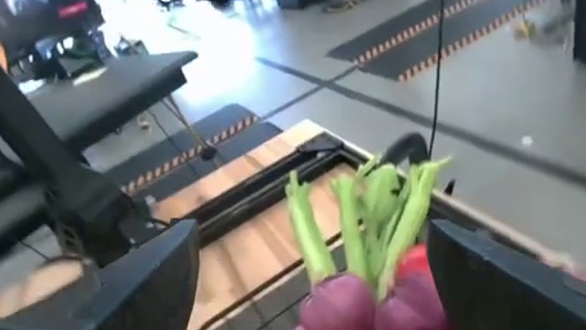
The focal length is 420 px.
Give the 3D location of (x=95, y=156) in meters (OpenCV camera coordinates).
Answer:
(-1.540, -0.066, 3.199)

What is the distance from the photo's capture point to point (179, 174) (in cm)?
250.6

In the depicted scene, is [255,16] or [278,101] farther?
[255,16]

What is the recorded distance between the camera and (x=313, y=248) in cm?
35.0

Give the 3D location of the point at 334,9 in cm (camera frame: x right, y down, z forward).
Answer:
(45.1, -170.4, 457.8)

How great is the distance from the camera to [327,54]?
346.3 centimetres

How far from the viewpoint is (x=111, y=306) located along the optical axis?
0.200 ft

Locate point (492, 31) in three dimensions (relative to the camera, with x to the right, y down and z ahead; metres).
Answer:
(1.351, -0.903, 2.845)

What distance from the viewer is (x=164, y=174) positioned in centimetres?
256.7

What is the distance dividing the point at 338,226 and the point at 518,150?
1535 mm

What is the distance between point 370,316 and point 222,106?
3111 millimetres

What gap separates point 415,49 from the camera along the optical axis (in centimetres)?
300.6

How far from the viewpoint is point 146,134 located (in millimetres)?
3238

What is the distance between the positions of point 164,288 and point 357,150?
602mm

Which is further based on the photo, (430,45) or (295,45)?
(295,45)

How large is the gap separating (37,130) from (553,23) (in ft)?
9.719

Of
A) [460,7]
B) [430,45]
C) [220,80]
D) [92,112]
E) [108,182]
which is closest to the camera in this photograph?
[108,182]

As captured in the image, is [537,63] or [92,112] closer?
[92,112]

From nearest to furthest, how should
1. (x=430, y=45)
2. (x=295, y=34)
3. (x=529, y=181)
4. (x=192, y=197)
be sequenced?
1. (x=192, y=197)
2. (x=529, y=181)
3. (x=430, y=45)
4. (x=295, y=34)

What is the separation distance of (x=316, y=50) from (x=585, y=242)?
2715mm

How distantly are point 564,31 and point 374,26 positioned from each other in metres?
1.535

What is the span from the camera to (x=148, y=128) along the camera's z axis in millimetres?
3351

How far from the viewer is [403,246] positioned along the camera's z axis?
340 mm
